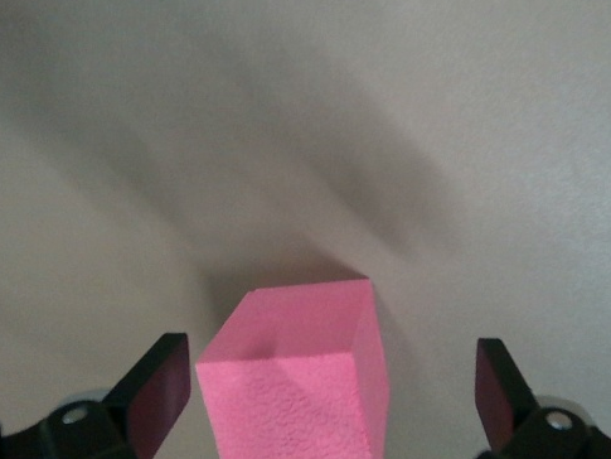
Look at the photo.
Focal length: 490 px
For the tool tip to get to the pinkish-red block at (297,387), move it 1.3 cm left, 1.3 cm down and 0.7 cm forward.
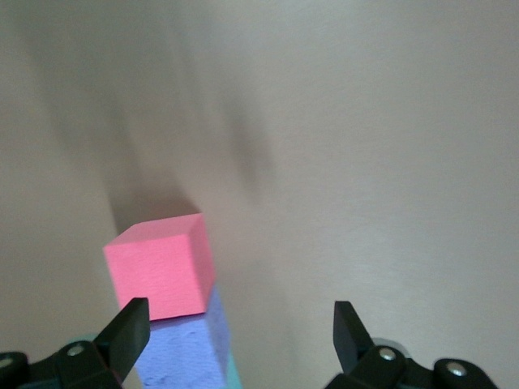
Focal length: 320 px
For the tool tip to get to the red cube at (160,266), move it 6.0 cm left, 1.0 cm up and 5.6 cm forward.
